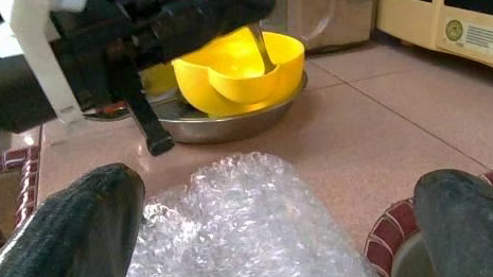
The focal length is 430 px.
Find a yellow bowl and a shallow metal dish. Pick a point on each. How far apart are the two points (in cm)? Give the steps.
Yellow bowl: pixel (222, 81), depth ~ 28.9 cm
Shallow metal dish: pixel (191, 126), depth ~ 30.4 cm
Offset across the image ~ 3.8 cm
Depth offset = 30.4 - 28.9 = 1.5 cm
Distance = sqrt(offset across the image**2 + depth offset**2) = sqrt(3.8**2 + 1.5**2) = 4.1 cm
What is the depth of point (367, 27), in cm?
48.0
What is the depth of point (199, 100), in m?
0.32
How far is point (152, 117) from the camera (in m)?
0.21
